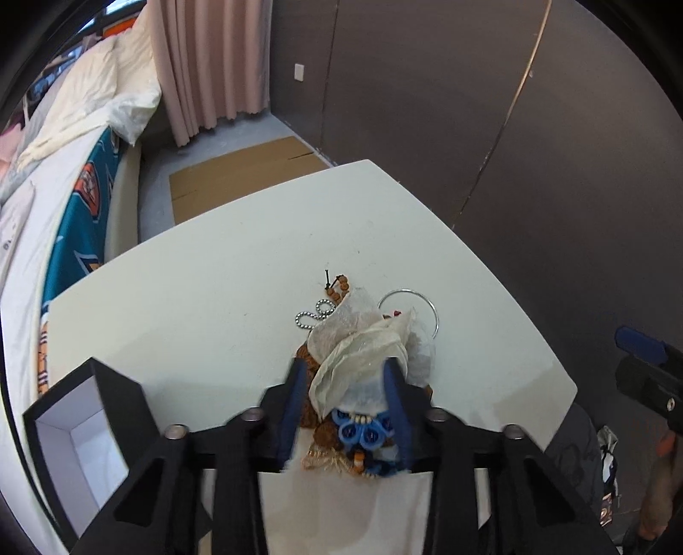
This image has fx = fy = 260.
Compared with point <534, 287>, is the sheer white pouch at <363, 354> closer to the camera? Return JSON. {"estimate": true}
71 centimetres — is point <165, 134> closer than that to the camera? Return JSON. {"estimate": false}
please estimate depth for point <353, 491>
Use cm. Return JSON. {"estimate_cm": 13}
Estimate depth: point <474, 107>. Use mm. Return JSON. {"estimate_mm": 428}
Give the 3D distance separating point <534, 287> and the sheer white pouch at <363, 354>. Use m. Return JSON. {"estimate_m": 0.58}
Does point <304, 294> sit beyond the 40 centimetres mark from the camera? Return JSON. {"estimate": false}
